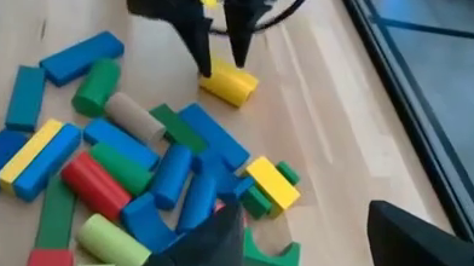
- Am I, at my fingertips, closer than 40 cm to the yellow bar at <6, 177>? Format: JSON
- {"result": true}
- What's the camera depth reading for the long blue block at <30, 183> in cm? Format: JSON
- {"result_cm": 33.5}
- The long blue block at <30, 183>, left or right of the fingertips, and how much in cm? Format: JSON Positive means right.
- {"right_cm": -21.9}
